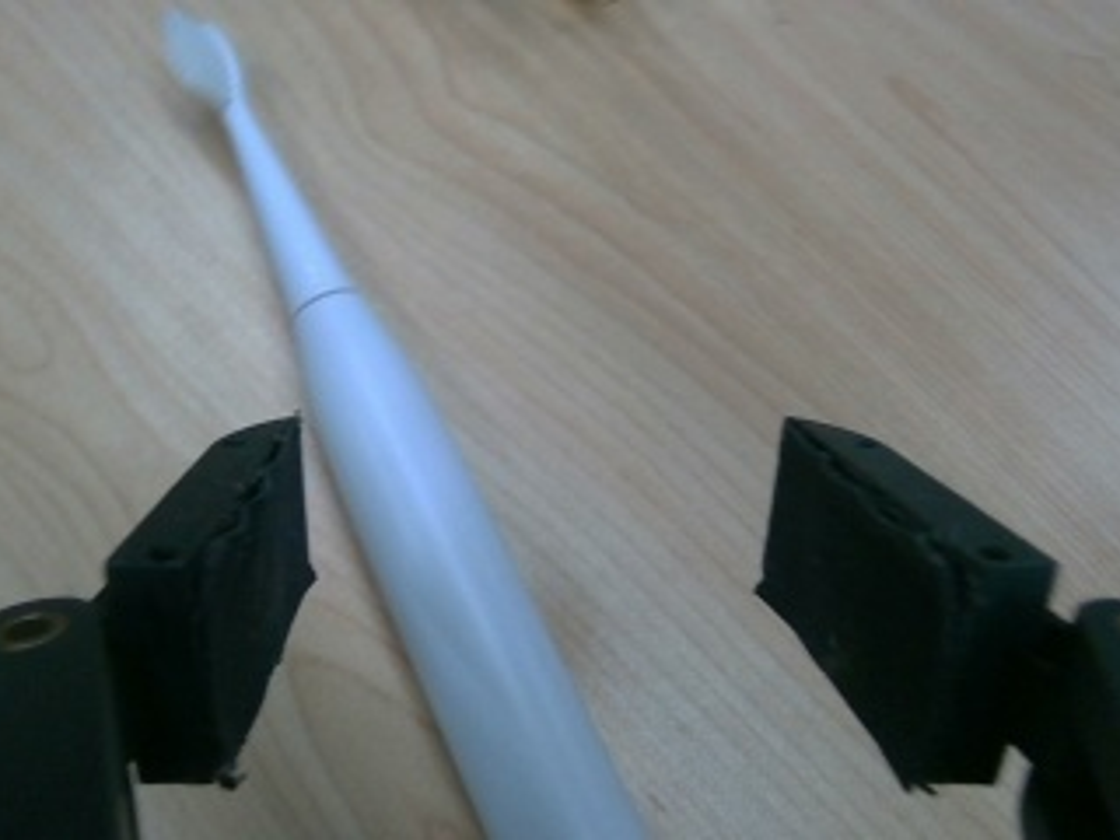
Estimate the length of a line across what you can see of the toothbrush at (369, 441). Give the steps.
True span ≈ 2.3 cm
Opposite edges: (332, 460), (435, 409)
Span in the image = sqrt((435 - 332)^2 + (460 - 409)^2) = 115 px
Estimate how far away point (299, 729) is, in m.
0.141
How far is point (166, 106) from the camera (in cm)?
18.6
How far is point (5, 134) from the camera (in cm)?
17.8
